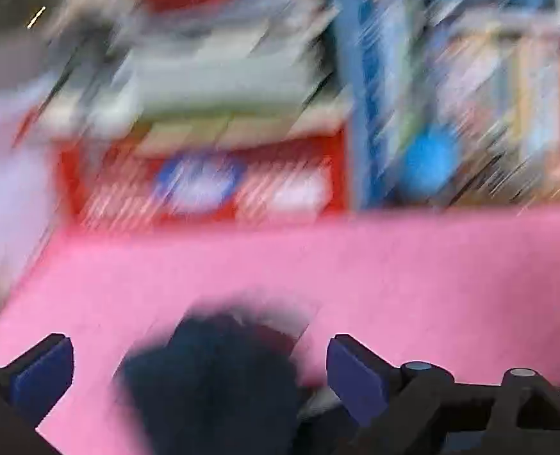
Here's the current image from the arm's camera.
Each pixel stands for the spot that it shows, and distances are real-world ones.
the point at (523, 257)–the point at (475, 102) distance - 0.24 m
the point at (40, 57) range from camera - 0.56 m
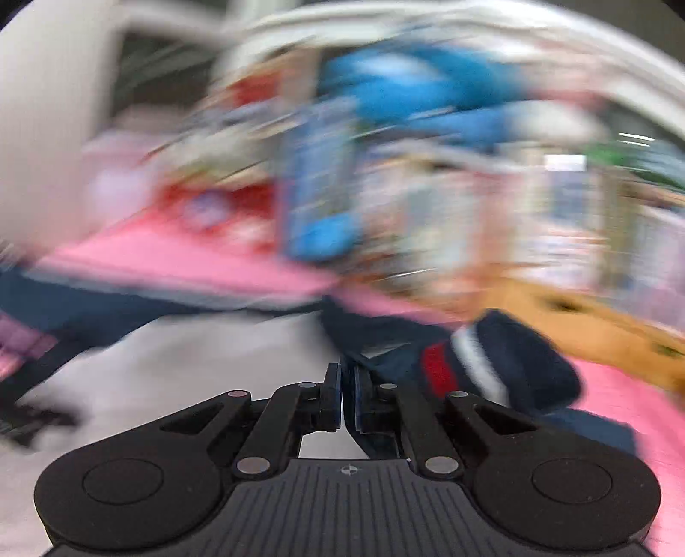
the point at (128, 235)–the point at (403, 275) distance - 0.53 m
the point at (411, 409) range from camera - 0.08 m
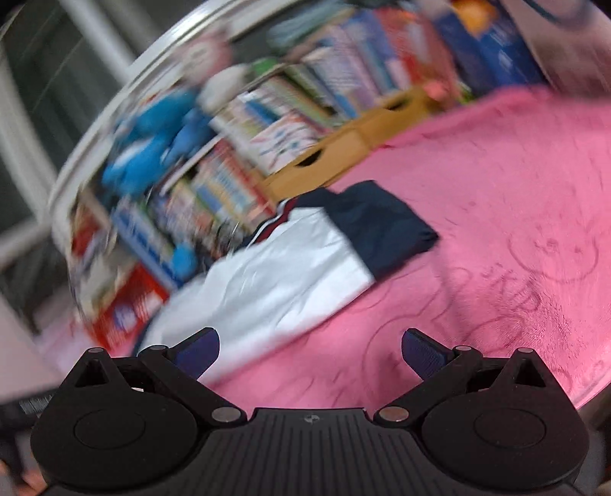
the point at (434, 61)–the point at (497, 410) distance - 0.65 m
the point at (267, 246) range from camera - 0.35 m
